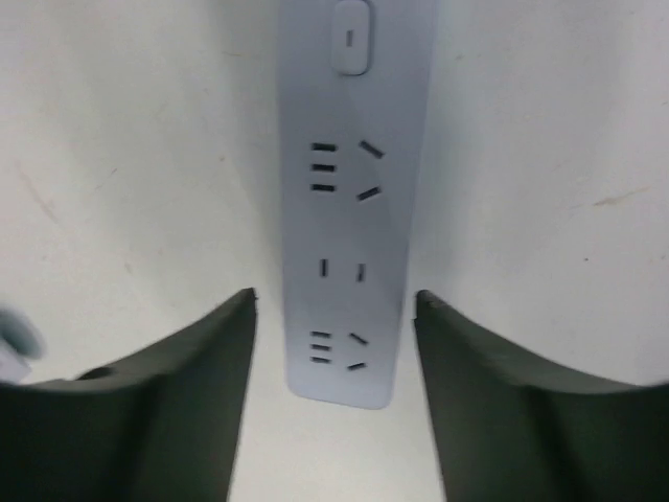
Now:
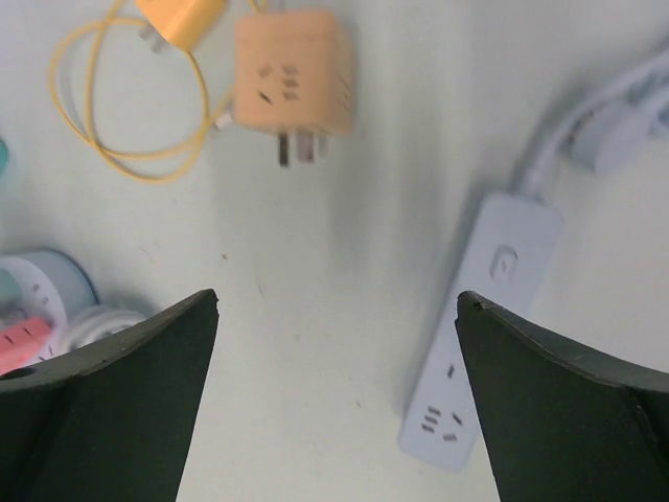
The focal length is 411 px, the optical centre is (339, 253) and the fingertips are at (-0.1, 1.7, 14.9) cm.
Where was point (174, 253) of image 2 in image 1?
out of view
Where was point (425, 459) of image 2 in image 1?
[330, 401]
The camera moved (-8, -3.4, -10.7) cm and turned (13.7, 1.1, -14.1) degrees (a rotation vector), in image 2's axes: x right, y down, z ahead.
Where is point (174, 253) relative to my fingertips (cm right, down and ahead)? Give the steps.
In image 1: out of view, so can't triangulate
Depth ≈ 31.1 cm
Right of the camera = (x - centre x) · depth / focal length = (174 - 339) · 31.1 / 411 = -12.5 cm
Down from the camera = (y - centre y) · depth / focal length = (253 - 253) · 31.1 / 411 = 0.0 cm
Offset = (right, down, depth) - fingertips = (-12.5, 0.0, 31.1) - (-0.1, 1.7, 14.9) = (-12.4, -1.7, 16.2) cm
Would closing now pinch that exact spot? no
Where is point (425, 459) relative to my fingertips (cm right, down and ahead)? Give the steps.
In image 1: (330, 401)
Lens distortion: small
Corrected for the turn = (330, 401) rotated by (-13.7, -1.1, 14.1) degrees = (267, 515)
Parallax in x = 267 - 425 = -158 px
Pixels from centre = 267 - 339 = -72 px
Depth = (focal length · move right - pixels from centre · move ahead) / parallax = (411 · (-8) - (-72) · (-10.7)) / (-158) = (-3288 - 770.4) / (-158) = -4058.4 / (-158) = 25.7 cm
Right of the camera ≈ 5.5 cm
Down from the camera ≈ 13.0 cm
Offset = (right, down, depth) - fingertips = (5.5, 13.0, 25.7) - (-0.1, 1.7, 14.9) = (5.6, 11.3, 10.8) cm
Would closing now pinch that exact spot? no
